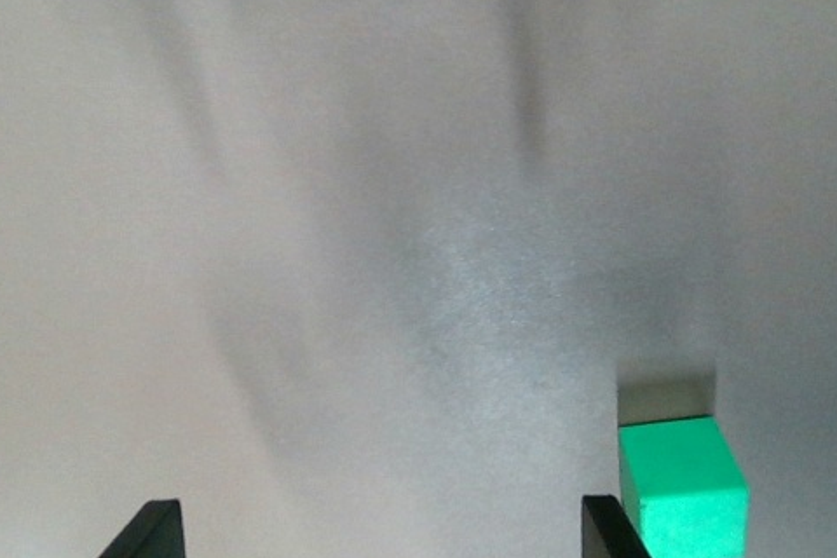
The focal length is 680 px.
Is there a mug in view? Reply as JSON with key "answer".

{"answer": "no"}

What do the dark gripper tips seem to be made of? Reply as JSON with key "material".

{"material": "plastic or rubber"}

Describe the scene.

A bright green block sits near the lower right on a plain grey surface with soft shadows and a faint sheen. Two dark gripper fingertips poke in from the bottom edge, one on the left and one beside the block. The rest of the surface looks empty.

State whether the green cube at (684,492) appears left or right of the gripper.

right

How far should I advance the hand so its fingertips are level with the green cube at (684,492), in mm? Just the number.

44

